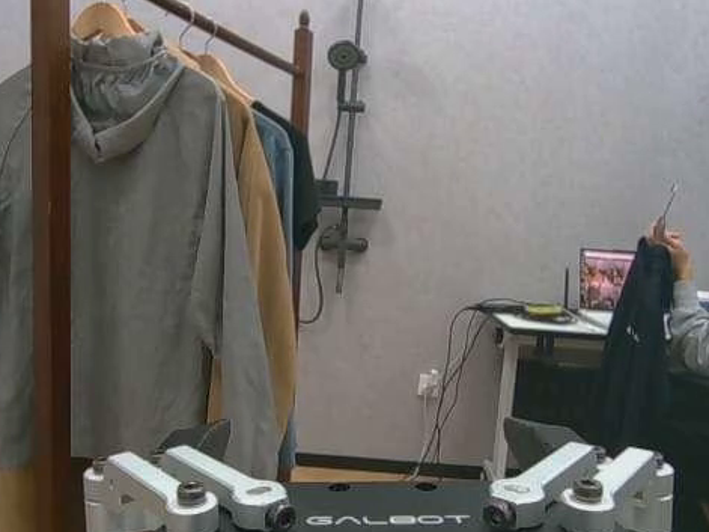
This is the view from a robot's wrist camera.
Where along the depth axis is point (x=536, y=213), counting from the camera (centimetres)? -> Point (x=536, y=213) appears at a camera distance of 240cm.
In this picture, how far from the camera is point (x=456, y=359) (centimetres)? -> The depth of point (x=456, y=359) is 241cm.
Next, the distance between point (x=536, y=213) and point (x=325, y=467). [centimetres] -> Going straight from point (x=536, y=213) to point (x=325, y=467) covers 135cm.
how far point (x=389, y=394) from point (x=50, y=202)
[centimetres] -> As the crow flies, point (x=389, y=394) to point (x=50, y=202) is 182cm.
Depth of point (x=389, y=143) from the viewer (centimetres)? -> The picture puts point (x=389, y=143) at a depth of 238cm.
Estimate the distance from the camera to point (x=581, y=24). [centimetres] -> In camera coordinates, point (x=581, y=24) has a depth of 235cm.
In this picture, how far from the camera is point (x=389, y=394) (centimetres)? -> Point (x=389, y=394) has a depth from the camera of 245cm.
